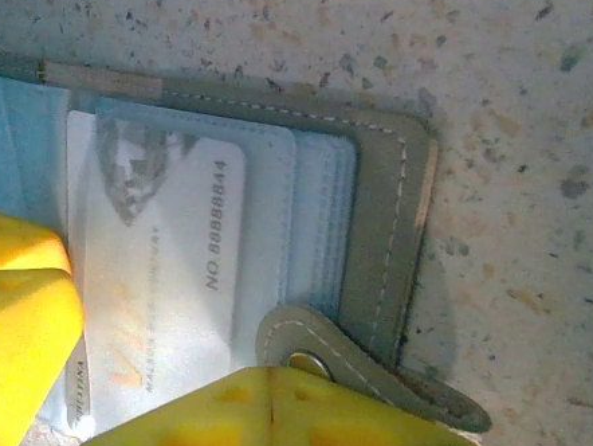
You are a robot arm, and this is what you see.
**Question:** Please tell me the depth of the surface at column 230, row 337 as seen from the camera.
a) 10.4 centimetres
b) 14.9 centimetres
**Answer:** a)

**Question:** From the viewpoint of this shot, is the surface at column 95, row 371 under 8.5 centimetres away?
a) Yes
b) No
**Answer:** b)

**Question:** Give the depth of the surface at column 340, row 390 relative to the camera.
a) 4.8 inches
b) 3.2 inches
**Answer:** b)

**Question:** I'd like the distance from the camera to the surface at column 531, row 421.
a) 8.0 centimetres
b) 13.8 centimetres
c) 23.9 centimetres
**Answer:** a)

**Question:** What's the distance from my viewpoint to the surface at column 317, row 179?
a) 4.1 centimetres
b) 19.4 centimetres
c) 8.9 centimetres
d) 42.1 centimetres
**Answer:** c)

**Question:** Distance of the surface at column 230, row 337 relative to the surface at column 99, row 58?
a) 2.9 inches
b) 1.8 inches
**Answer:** a)

